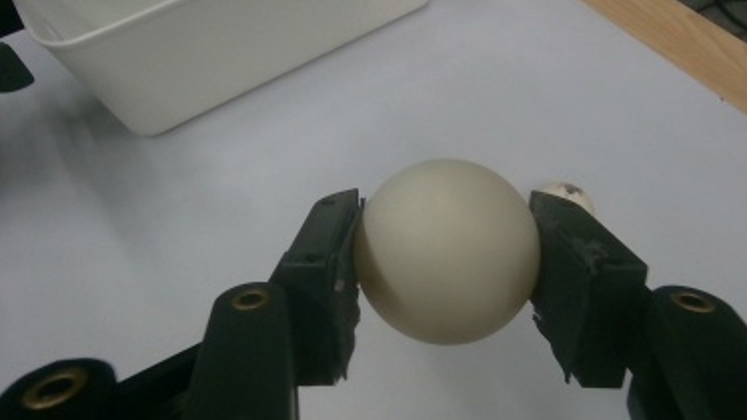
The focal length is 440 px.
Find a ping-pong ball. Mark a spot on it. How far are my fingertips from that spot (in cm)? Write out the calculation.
Where the fingertips would meet: pixel (434, 228), depth: about 11.2 cm
Ping-pong ball: pixel (445, 245), depth: about 7.1 cm
Ahead = object depth - fingertip depth = 7.1 - 11.2 = -4.1 cm
Right of the fingertips: about -0.1 cm
Down from the fingertips: about 0.0 cm
Straight-line distance = sqrt(ahead^2 + right^2 + down^2) = sqrt((-4.1)^2 + (-0.1)^2 + 0.0^2) = 4.1 cm
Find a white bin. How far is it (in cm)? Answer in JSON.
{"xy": [171, 35], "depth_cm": 25.6}
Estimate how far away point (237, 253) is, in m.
0.273
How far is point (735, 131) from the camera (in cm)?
31.4
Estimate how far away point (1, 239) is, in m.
0.280
